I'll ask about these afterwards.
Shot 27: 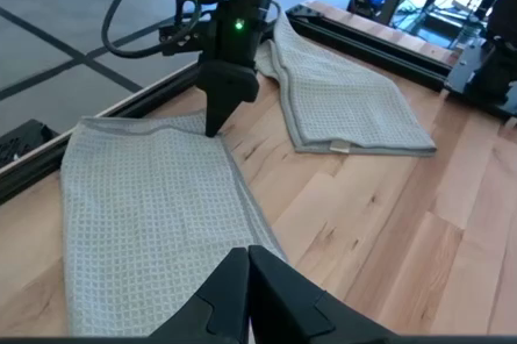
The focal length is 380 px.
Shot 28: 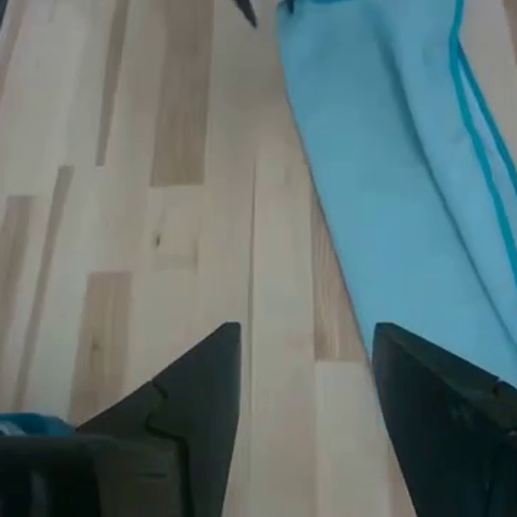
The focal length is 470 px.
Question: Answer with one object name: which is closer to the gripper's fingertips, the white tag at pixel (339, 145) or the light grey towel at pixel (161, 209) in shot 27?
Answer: The light grey towel

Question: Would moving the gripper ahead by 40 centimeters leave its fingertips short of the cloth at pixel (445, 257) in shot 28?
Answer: No

